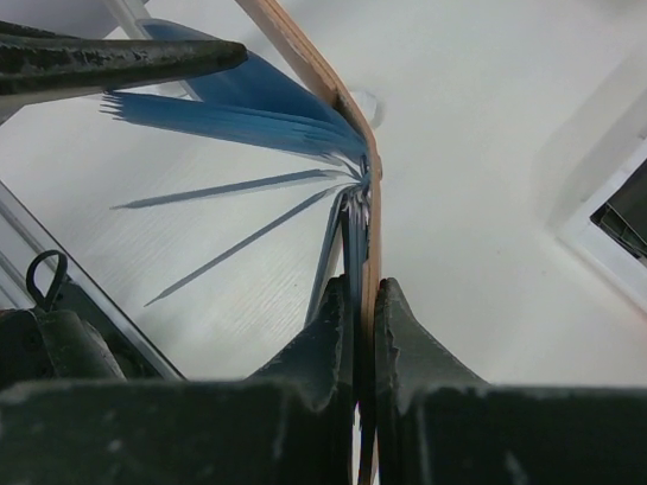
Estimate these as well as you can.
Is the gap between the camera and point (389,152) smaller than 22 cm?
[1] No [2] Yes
[1]
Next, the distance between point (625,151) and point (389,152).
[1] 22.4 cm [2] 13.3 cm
[1]
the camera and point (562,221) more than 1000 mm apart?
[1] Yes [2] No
[2]
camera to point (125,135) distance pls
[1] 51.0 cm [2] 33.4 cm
[1]
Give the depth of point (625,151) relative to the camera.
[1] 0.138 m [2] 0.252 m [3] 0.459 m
[3]
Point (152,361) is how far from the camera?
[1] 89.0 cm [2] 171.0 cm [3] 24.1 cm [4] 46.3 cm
[4]
